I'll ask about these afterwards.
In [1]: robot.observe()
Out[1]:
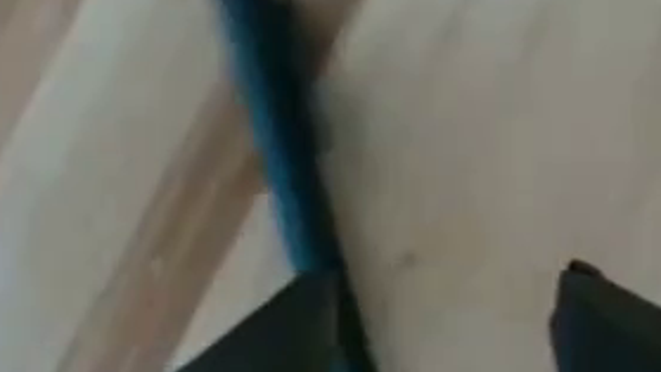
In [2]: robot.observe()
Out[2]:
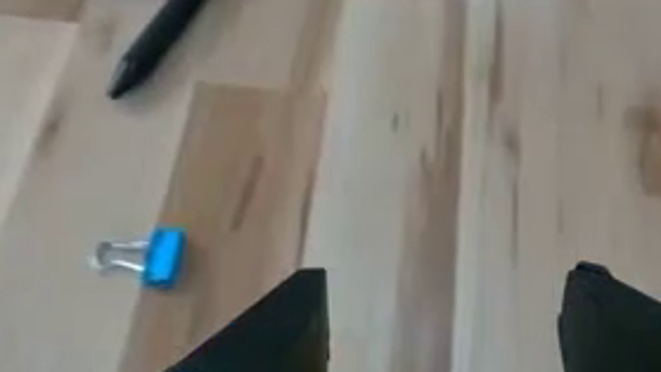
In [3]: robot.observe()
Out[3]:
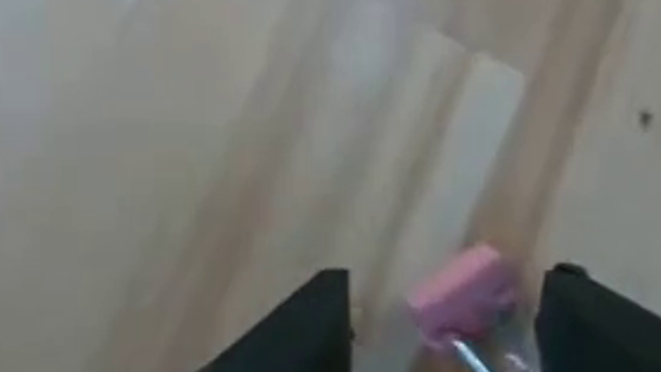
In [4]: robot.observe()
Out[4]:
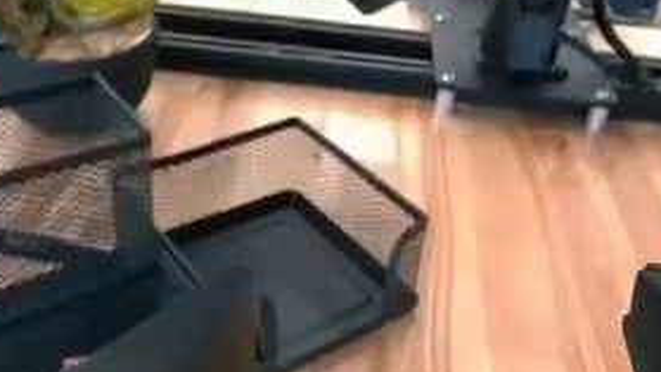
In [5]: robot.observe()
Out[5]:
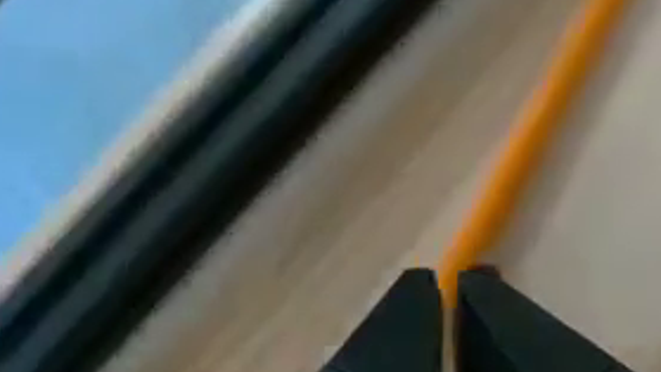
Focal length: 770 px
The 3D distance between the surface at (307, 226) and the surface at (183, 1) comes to 1303 mm.
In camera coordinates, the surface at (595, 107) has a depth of 150 mm.
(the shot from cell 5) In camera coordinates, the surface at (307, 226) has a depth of 165 mm.
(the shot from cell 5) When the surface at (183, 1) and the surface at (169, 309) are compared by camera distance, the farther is the surface at (183, 1).
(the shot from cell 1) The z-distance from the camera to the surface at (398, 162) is 140 mm.
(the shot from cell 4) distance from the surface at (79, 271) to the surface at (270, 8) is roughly 362 mm
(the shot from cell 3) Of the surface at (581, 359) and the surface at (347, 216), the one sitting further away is the surface at (347, 216).
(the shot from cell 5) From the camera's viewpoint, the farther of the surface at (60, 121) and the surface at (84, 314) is the surface at (60, 121).
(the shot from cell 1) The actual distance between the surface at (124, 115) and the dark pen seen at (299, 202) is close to 34 mm.
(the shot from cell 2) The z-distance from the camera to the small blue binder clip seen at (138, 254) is 220 mm.
